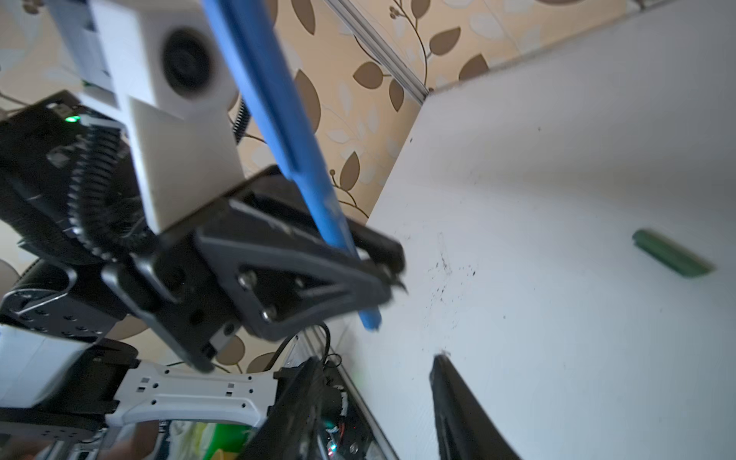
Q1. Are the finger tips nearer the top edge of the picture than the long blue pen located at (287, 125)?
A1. no

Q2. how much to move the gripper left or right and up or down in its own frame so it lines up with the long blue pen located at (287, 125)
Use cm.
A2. left by 2.5cm and up by 7.8cm

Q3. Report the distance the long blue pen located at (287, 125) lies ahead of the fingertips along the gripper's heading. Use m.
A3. 0.020m

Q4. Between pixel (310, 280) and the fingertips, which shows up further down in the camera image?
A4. the fingertips

